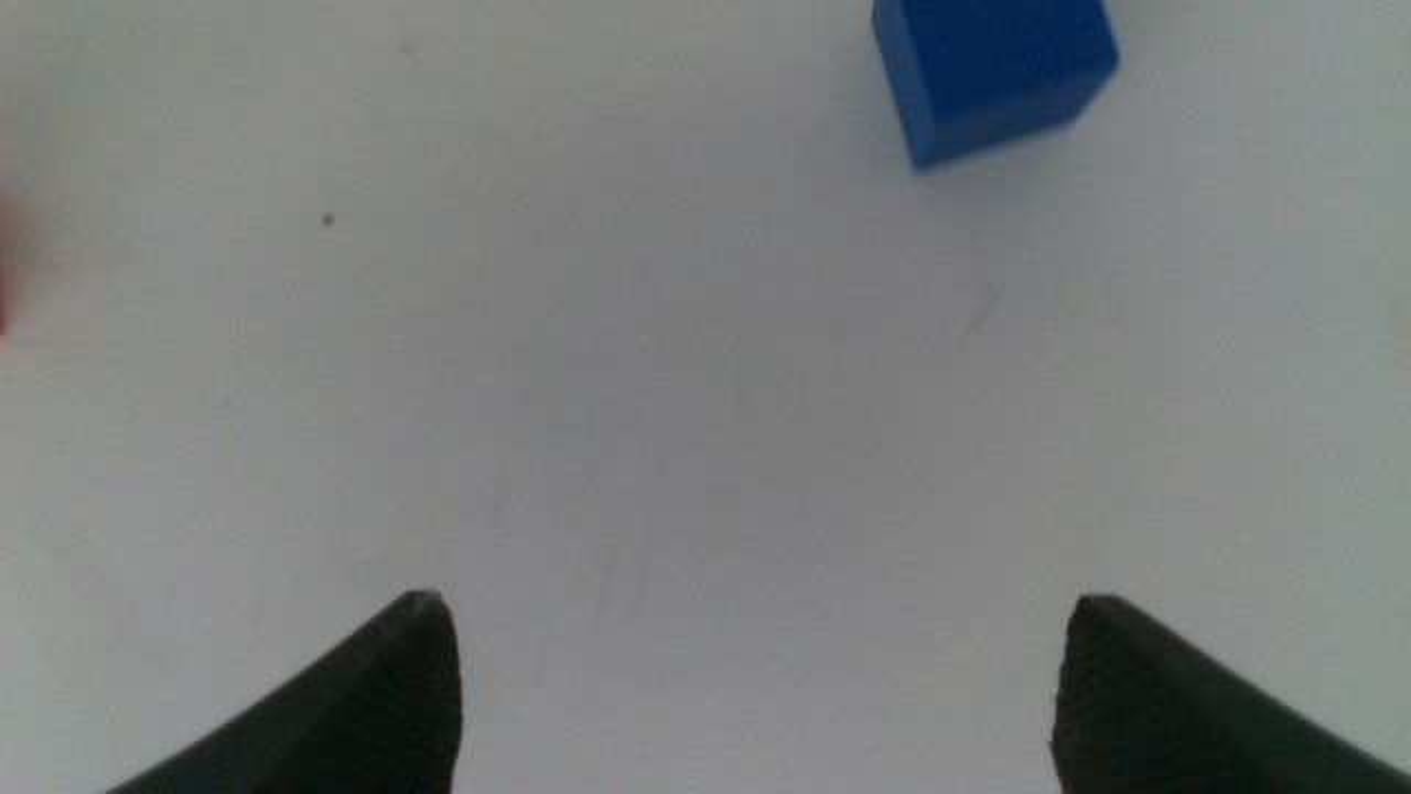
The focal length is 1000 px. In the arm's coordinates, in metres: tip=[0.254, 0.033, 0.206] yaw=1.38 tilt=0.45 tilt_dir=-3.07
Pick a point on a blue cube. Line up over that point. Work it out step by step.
Blue cube: pixel (1002, 65)
Where the gripper would land: (803, 548)
Gap right in the picture ≈ 0.052 m
Gap up in the picture ≈ 0.130 m
Picture right, in the arm's axes = (cos(yaw), sin(yaw)) = (cos(1.38), sin(1.38)) = (0.190, 0.982)
Picture up, in the arm's axes = (-sin(yaw), cos(yaw)) = (-0.982, 0.190)
Move = gap right × picture right + gap up × picture up = 0.052 × (0.190, 0.982) + 0.130 × (-0.982, 0.190) = (-0.118, 0.076) m
Goal = tip + move = (0.254, 0.033) + (-0.118, 0.076) = (0.136, 0.109) m
Length of the move = √((-0.118)² + 0.076²) = 0.140 m
Already lined up (within 0.02 m)? 0.140 ≥ 0.02, so no
